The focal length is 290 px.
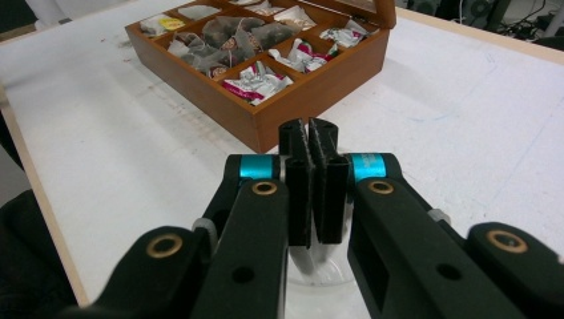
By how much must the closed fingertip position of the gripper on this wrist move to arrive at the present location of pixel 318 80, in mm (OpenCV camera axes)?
(25, -79, 155)

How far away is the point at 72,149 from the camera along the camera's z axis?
0.29 meters

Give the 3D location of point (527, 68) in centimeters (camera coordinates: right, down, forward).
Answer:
(28.9, -10.7, 33.8)

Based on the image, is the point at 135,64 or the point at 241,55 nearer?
the point at 241,55

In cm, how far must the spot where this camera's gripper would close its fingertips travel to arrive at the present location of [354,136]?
17.9

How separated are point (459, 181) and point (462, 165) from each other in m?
0.02

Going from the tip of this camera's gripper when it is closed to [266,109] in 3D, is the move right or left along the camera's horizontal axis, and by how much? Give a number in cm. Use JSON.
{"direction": "left", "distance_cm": 2.1}

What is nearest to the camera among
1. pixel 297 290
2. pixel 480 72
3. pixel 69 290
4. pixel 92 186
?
pixel 297 290

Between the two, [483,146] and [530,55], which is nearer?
[483,146]

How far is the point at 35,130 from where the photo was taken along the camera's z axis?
0.32 m

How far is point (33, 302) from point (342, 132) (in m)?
0.34

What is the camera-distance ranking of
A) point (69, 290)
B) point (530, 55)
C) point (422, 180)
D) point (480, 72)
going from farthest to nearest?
point (530, 55)
point (480, 72)
point (69, 290)
point (422, 180)

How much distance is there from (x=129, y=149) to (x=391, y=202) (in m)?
0.28

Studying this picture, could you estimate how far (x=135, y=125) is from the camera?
31.2 cm

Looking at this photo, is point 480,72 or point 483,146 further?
point 480,72

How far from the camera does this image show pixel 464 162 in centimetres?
24.9

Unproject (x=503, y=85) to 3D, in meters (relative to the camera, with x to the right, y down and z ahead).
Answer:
(0.246, -0.081, 0.318)

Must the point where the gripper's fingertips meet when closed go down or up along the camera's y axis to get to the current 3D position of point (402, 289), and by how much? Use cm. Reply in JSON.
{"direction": "down", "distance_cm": 1.8}

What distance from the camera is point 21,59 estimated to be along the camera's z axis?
0.44 m

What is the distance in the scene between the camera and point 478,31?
44.7 centimetres

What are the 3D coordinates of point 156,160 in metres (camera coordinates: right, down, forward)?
(-0.120, 0.001, 0.275)

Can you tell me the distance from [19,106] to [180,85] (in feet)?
0.69

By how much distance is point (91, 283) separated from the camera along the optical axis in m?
0.20

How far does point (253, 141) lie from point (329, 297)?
142mm

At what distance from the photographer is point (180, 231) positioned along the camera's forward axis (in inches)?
2.45

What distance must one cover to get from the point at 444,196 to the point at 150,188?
24.6cm

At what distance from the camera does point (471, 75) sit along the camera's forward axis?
0.34 m
